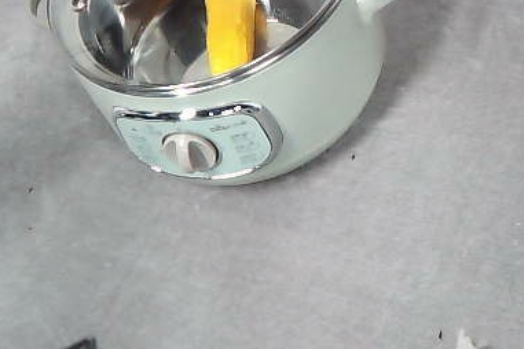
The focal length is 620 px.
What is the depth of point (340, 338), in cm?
44.6
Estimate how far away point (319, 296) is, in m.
0.46
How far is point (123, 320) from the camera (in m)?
0.49
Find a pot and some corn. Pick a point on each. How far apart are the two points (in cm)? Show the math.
Pot: at (306, 85), depth ≈ 42.5 cm
Corn: at (230, 10), depth ≈ 49.3 cm
Offset in the image plane ≈ 9.6 cm
Depth offset = 49.3 − 42.5 = 6.8 cm
Distance = √(offset in the image plane² + depth offset²) = √(9.6² + 6.8²) = 11.8 cm
